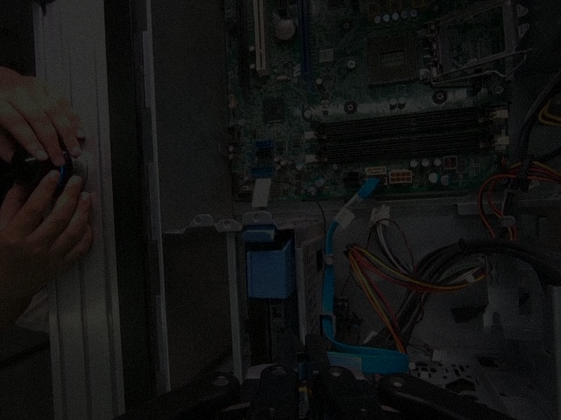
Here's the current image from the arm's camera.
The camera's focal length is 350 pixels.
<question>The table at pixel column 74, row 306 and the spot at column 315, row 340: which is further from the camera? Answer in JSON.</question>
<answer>{"result": "table at pixel column 74, row 306"}</answer>
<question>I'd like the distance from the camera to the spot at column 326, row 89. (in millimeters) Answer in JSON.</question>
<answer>{"result_mm": 319}</answer>
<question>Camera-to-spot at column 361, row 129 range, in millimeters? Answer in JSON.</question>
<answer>{"result_mm": 306}</answer>
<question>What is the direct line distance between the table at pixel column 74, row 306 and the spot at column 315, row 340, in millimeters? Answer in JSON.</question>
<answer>{"result_mm": 395}</answer>
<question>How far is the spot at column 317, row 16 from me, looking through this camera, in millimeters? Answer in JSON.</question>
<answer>{"result_mm": 320}</answer>
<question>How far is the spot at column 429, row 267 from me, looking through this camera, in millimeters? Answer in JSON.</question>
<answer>{"result_mm": 264}</answer>
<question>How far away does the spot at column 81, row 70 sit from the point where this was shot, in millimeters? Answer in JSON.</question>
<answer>{"result_mm": 416}</answer>
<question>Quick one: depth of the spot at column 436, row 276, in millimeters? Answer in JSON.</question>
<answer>{"result_mm": 263}</answer>
